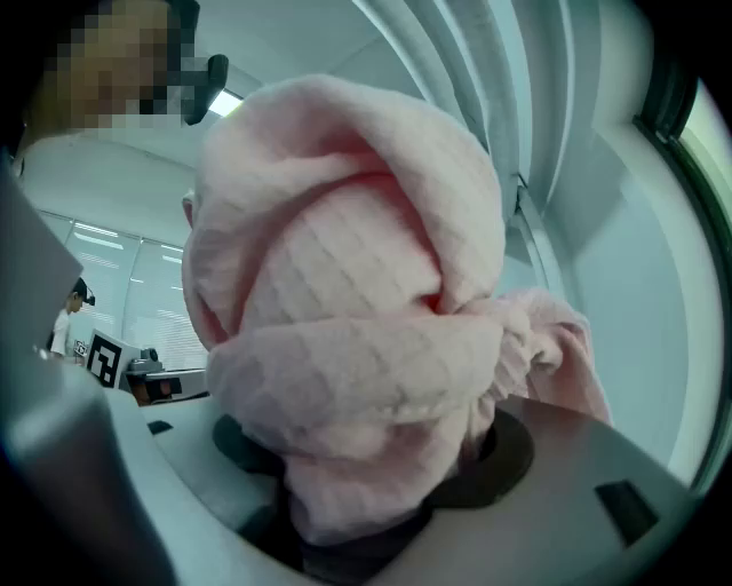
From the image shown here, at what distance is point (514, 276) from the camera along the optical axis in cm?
114.0

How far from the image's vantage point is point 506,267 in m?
1.183

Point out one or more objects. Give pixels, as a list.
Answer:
- pink garment (342, 345)
